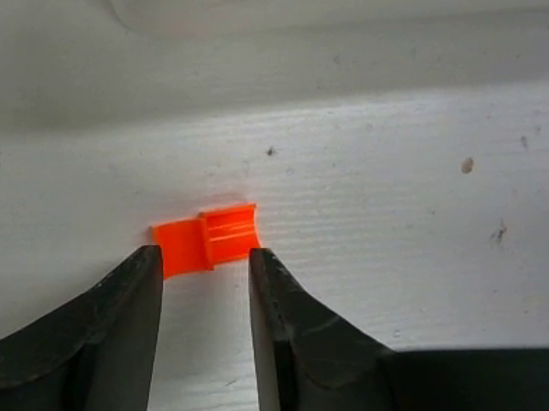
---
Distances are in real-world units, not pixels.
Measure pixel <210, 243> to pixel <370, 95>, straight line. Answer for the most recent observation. approximately 72 mm
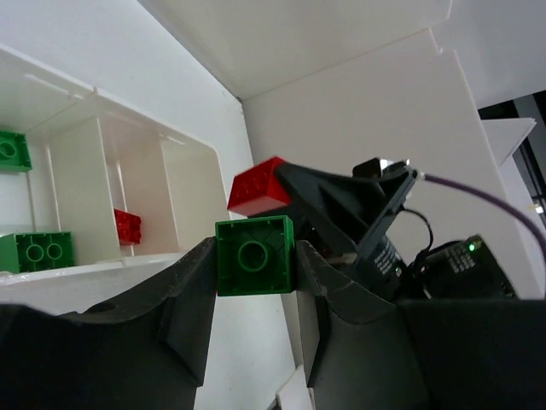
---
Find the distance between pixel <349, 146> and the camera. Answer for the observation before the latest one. approximately 182 mm
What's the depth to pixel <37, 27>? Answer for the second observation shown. approximately 338 mm
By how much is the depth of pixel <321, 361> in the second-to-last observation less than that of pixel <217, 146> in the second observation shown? 610 mm
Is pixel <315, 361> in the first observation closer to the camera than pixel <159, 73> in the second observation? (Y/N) Y
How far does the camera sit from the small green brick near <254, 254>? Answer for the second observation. approximately 149 mm
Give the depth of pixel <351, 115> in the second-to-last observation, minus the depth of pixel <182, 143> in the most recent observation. -211 mm
